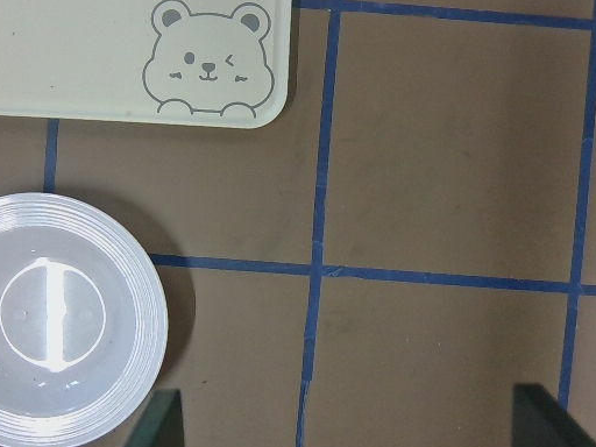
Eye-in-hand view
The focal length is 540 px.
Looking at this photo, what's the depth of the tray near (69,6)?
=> About 0.473m from the camera.
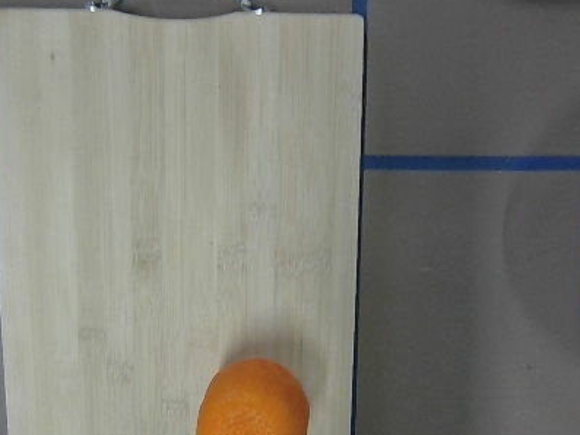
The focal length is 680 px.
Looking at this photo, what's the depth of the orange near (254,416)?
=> About 0.410m from the camera.
